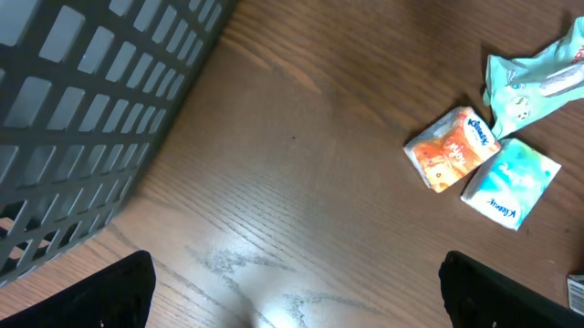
Seen from the camera, the orange packet near <454, 145> lies at a depth of 27.2 centimeters.
In the pointing direction, the distance still to close between the jaws and the teal Kleenex pack near <512, 179> is 16.8 centimeters.
Lining up the fingers on the green packet near <534, 83> means moving them 21.5 centimeters to the right and 2.3 centimeters up.
The off-center distance of the teal Kleenex pack near <512, 179> from the gripper centerline is 20.3 centimeters to the right.
